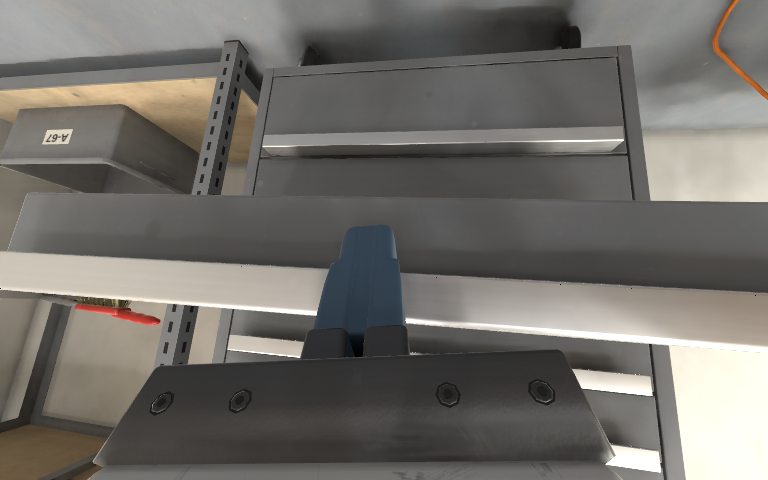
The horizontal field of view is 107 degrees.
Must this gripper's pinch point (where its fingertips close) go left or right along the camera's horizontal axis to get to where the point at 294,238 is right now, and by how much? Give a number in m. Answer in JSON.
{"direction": "left", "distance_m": 0.055}

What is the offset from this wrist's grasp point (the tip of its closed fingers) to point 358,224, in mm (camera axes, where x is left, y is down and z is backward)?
(12, -19, -57)

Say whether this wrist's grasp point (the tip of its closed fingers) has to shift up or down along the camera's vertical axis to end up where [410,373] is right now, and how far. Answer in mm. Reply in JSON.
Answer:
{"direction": "down", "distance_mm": 20}

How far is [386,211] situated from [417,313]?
0.07 meters

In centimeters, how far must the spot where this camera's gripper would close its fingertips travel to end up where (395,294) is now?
4.5

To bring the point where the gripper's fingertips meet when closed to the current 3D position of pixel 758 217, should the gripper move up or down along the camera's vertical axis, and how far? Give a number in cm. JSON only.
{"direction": "up", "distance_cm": 2.1}

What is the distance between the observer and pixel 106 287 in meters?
0.17

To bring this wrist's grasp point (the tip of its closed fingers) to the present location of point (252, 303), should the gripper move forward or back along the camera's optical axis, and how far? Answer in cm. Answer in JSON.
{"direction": "forward", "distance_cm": 2.0}

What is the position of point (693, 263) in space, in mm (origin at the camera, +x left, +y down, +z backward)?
(-166, 13, -154)

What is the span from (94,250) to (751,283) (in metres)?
0.41

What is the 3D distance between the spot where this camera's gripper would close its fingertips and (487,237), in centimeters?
8.0

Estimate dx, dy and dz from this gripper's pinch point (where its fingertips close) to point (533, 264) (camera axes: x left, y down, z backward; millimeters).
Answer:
(-91, 6, -35)

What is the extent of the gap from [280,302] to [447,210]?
111 mm

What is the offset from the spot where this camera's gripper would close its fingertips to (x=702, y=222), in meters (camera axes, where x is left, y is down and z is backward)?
(-0.179, -0.018, -0.027)

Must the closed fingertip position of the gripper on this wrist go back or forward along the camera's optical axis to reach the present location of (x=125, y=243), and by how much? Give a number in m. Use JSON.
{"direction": "forward", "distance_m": 0.081}

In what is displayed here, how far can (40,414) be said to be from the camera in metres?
1.01

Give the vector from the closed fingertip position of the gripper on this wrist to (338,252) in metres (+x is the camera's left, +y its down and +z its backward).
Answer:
(0.025, 0.000, -0.055)

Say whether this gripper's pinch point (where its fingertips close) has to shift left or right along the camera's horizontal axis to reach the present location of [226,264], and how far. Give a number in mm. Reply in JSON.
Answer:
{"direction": "left", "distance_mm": 82}

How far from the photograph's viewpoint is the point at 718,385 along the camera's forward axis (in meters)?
0.74

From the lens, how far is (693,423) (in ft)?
2.41
